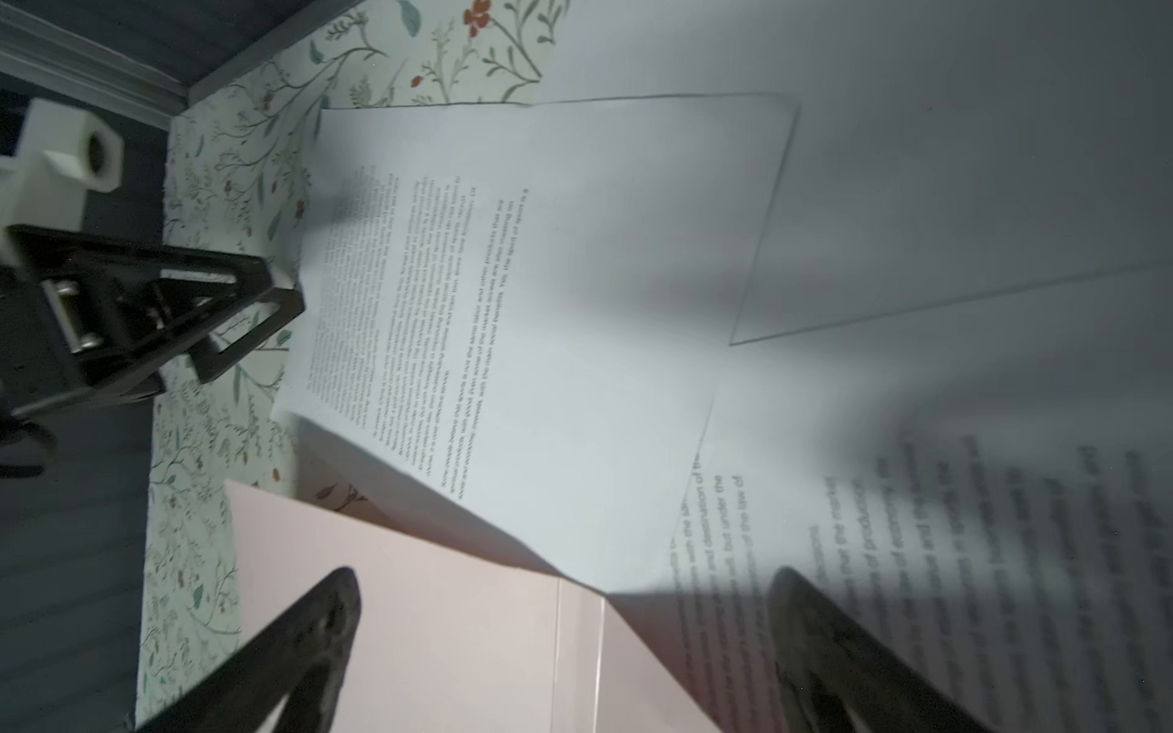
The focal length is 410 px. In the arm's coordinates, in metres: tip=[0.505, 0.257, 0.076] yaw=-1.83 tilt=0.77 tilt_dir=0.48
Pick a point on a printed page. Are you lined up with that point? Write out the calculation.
Printed page: at (527, 258)
Going straight down, the gripper lands at: (659, 517)
Gap right in the image ≈ -0.058 m
Gap up in the image ≈ 0.098 m
Image right, in the arm's axes = (cos(yaw), sin(yaw)) = (cos(-1.83), sin(-1.83)) = (-0.256, -0.967)
Image up, in the arm's axes = (-sin(yaw), cos(yaw)) = (0.967, -0.256)
Move = gap right * image right + gap up * image up = -0.058 * (-0.256, -0.967) + 0.098 * (0.967, -0.256) = (0.110, 0.031) m
Target = tip + move = (0.505, 0.257) + (0.110, 0.031) = (0.615, 0.288) m
Distance to move = sqrt(0.110^2 + 0.031^2) = 0.114 m
Lined up (within 0.02 m)? 0.114 >= 0.02, so no
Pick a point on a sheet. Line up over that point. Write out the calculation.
Sheet: at (979, 159)
Going straight down, the gripper lands at: (659, 517)
Gap right in the image ≈ 0.089 m
Gap up in the image ≈ 0.098 m
Image right, in the arm's axes = (cos(yaw), sin(yaw)) = (cos(-1.83), sin(-1.83)) = (-0.256, -0.967)
Image up, in the arm's axes = (-sin(yaw), cos(yaw)) = (0.967, -0.256)
Move = gap right * image right + gap up * image up = 0.089 * (-0.256, -0.967) + 0.098 * (0.967, -0.256) = (0.072, -0.111) m
Target = tip + move = (0.505, 0.257) + (0.072, -0.111) = (0.577, 0.146) m
Distance to move = sqrt(0.072^2 + (-0.111)^2) = 0.132 m
Lined up before the move (within 0.02 m)? 0.132 >= 0.02, so no
